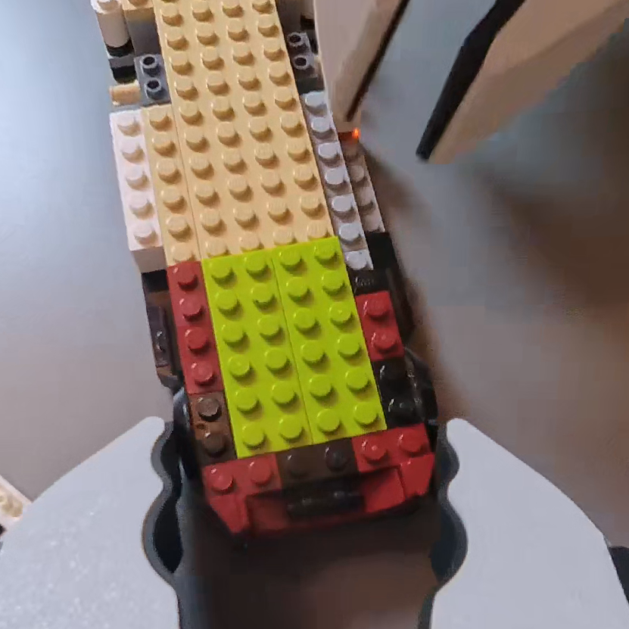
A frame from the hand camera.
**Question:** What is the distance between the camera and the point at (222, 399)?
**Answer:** Approx. 130 millimetres.

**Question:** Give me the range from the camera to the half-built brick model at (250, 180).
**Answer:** Approx. 162 millimetres.

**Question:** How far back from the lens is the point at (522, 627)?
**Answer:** Approx. 70 millimetres.

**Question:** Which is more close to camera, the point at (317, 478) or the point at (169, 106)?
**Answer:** The point at (317, 478).

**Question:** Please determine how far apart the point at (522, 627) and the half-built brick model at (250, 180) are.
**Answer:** Approx. 122 millimetres.

